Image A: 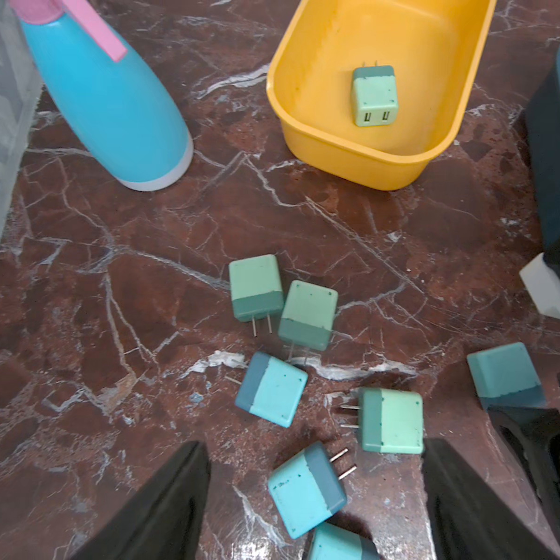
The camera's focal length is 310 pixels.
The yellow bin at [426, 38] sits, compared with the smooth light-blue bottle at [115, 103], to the right in the photo.
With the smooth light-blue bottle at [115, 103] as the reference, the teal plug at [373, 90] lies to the right in the picture.
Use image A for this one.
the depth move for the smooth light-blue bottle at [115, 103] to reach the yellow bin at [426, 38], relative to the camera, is farther
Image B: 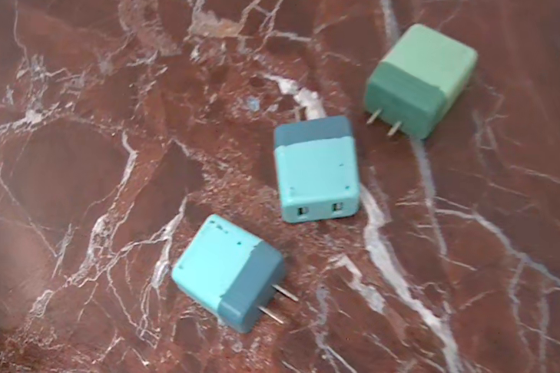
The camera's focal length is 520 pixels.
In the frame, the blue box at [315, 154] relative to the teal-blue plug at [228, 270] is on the right.
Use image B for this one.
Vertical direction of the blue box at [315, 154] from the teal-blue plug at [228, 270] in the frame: up
